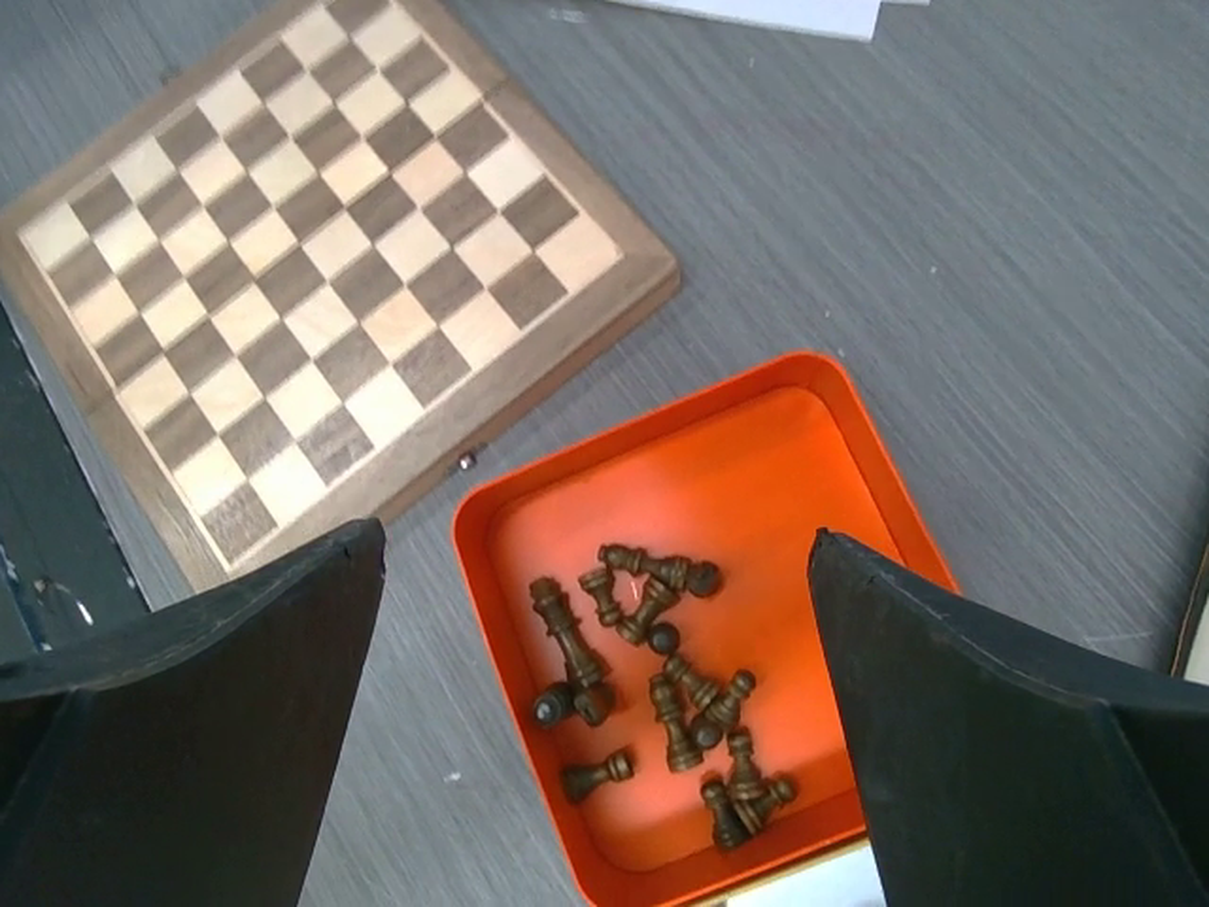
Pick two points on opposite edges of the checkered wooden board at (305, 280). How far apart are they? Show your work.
Actual size: about 28.3 cm
Edges: (102, 437), (532, 106)
Apparent size = sqrt((532 - 102)^2 + (437 - 106)^2) = 543 px
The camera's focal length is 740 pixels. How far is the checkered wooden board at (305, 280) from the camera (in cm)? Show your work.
Distance = focal length * actual size / apparent size = 740 * 28.3 / 543 = 38.6 cm
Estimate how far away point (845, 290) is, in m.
0.374
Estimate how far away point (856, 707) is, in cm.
12.2
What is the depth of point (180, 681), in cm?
8.0
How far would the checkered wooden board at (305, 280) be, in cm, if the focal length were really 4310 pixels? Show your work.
Distance = focal length * actual size / apparent size = 4310 * 28.3 / 543 = 224.6 cm
